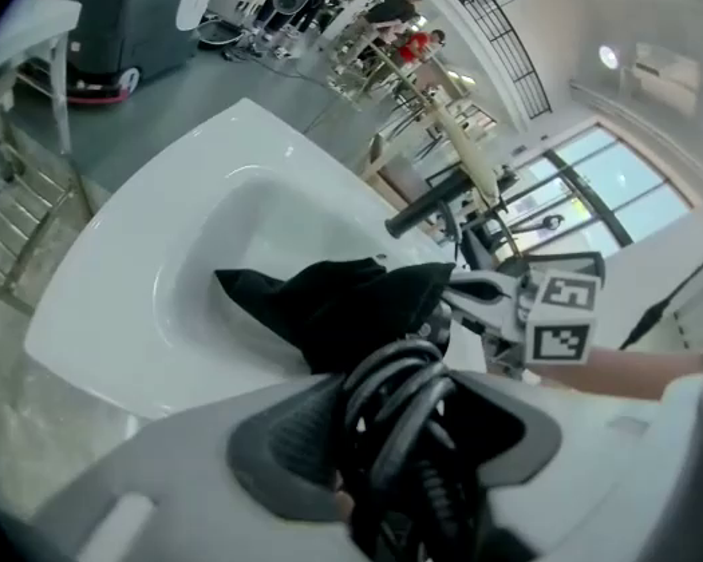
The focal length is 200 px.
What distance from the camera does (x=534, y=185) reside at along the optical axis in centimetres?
334.6

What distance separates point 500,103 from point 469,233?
19.210 feet

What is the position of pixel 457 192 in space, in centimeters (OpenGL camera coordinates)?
(16.8, 14.6, -28.2)

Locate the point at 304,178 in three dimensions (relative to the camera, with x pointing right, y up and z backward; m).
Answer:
(-0.077, 0.159, -0.299)

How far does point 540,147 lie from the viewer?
3127mm

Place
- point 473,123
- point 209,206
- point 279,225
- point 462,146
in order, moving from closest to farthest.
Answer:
point 209,206, point 279,225, point 462,146, point 473,123

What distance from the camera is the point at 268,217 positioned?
0.30 m

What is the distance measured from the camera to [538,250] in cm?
302.6

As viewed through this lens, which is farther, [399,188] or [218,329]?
[399,188]

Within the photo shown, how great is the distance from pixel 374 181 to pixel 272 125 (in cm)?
40.2

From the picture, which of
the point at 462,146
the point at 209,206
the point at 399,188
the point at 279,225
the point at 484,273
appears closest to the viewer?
the point at 209,206

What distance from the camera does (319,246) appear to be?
0.36m

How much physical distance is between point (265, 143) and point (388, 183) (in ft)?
1.52

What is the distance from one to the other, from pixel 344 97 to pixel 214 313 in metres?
2.76

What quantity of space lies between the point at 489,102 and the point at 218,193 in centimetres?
688.3

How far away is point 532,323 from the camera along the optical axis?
136mm

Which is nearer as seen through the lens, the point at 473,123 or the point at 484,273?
the point at 484,273

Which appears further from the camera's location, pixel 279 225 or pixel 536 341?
pixel 279 225

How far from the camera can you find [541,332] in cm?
13.2

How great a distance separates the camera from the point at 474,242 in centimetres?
105.3

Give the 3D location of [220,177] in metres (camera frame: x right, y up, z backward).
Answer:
(-0.161, 0.121, -0.212)

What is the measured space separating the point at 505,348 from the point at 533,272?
0.10m

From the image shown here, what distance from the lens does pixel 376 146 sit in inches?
27.45
